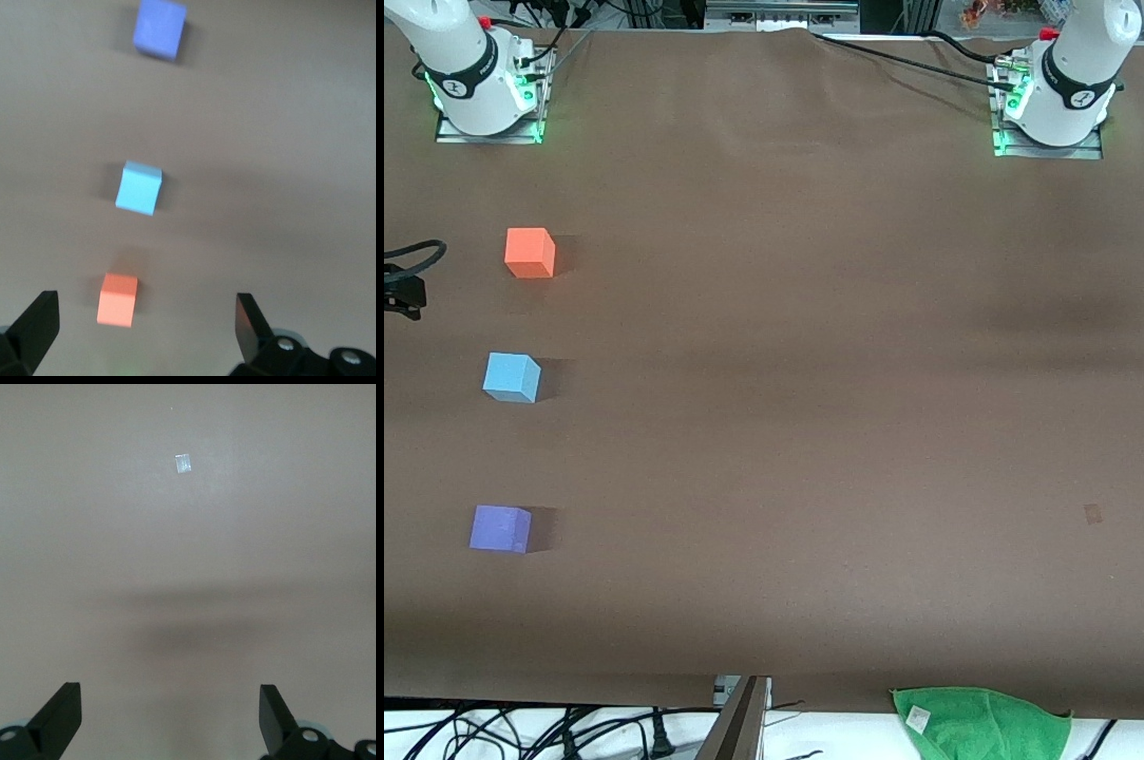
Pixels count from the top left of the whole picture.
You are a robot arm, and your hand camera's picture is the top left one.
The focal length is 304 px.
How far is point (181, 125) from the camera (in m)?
0.50
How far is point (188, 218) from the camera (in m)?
0.54
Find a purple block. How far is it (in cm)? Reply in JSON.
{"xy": [159, 27], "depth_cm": 40.0}
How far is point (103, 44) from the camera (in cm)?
45.5
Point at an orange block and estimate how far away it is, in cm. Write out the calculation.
Position in the image: (117, 299)
Edge pixels: (114, 325), (121, 274)
Span in pixels = √((121 − 114)² + (325 − 274)²) = 51 px
Real span ≈ 8.8 cm
Distance = focal length × real span ÷ span in pixels = 304 × 8.8 ÷ 51 = 52.5 cm
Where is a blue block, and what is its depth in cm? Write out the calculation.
Position in the image: (139, 188)
Edge pixels: (120, 183), (158, 193)
Span in pixels = √((158 − 120)² + (193 − 183)²) = 39 px
Real span ≈ 6.0 cm
Distance = focal length × real span ÷ span in pixels = 304 × 6.0 ÷ 39 = 46.8 cm
